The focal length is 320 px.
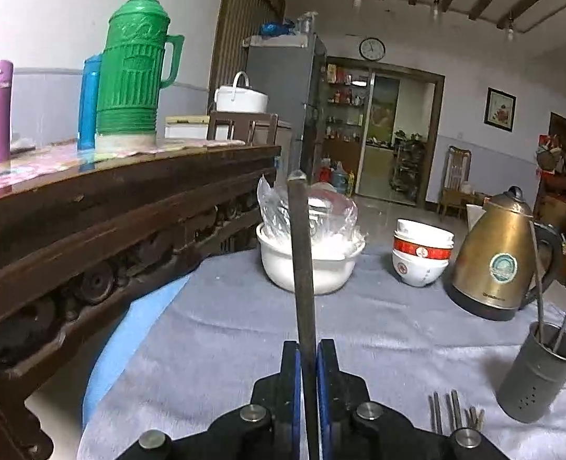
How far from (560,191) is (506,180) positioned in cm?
104.4

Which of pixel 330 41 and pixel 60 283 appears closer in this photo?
pixel 60 283

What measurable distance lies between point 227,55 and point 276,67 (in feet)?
1.56

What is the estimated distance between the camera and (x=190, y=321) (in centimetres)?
40.0

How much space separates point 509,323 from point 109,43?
0.90 m

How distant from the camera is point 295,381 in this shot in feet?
0.30

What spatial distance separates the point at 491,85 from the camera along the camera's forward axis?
3638 millimetres

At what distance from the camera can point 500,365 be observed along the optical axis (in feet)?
1.14

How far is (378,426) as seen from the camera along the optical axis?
6.4cm

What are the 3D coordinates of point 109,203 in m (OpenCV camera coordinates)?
(-0.217, -0.038, 0.360)

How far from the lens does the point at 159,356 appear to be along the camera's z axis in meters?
0.33

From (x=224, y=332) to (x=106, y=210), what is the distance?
0.710ft

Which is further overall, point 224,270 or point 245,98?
point 245,98

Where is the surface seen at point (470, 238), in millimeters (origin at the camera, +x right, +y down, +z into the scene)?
(336, 8, 508)

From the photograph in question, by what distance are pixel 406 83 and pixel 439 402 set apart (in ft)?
16.11

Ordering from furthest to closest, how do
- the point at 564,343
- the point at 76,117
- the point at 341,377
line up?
the point at 76,117, the point at 564,343, the point at 341,377

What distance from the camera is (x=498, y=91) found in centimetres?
363.1

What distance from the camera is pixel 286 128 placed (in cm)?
244.6

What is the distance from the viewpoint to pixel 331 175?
4.25m

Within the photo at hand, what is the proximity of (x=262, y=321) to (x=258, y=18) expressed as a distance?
3.44m

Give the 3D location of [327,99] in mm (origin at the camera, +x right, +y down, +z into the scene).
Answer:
(586, -1832, 4182)

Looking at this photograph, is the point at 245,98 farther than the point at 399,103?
No

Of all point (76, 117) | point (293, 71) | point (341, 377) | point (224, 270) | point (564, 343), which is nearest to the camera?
point (341, 377)
